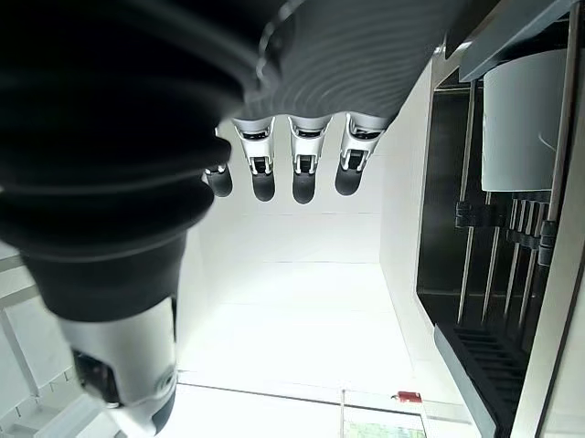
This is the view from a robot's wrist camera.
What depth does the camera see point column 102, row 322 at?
0.064 m
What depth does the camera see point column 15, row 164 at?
0.046 m
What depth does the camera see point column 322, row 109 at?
0.095 m
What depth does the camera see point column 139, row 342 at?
0.070 m
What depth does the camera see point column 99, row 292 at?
0.061 m
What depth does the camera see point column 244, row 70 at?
0.063 m
